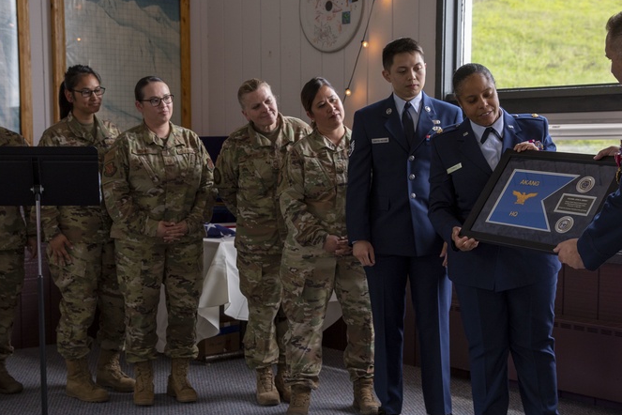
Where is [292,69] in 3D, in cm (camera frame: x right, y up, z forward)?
(-13, 94, 602)

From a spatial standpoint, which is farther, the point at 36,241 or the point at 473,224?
the point at 36,241

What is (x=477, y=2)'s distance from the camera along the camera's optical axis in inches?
198

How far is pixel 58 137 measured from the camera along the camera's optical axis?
449 cm

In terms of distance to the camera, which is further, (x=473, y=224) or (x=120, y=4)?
(x=120, y=4)

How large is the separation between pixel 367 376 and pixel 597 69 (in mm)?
1955

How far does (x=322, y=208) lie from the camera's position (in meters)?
4.06

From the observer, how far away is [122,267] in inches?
170

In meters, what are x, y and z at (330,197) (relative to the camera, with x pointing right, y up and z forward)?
(0.09, 0.04, 4.05)

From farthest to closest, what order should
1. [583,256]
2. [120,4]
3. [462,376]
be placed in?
[120,4] > [462,376] > [583,256]

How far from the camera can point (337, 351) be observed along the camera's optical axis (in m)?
5.70

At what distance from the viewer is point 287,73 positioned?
239 inches

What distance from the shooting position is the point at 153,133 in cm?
432

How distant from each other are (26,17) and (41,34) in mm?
153

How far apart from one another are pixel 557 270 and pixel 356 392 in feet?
4.33

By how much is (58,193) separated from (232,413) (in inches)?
52.9

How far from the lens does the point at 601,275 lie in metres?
4.36

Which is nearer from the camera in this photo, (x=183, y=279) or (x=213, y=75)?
(x=183, y=279)

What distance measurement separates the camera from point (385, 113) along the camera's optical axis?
377 centimetres

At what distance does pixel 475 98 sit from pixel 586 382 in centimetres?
182

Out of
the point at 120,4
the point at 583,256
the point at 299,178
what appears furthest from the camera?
the point at 120,4

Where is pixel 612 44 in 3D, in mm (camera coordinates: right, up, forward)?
(891, 481, 2595)

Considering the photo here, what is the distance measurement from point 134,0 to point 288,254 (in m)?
2.93
